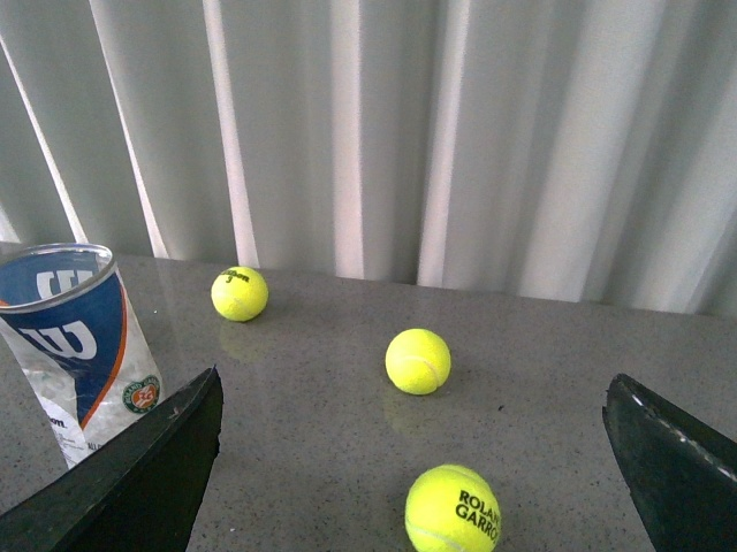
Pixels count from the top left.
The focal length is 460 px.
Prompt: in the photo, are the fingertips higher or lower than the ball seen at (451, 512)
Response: Higher

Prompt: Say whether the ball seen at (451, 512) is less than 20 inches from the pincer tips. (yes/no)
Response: Yes

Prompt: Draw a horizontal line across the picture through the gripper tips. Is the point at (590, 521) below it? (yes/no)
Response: Yes

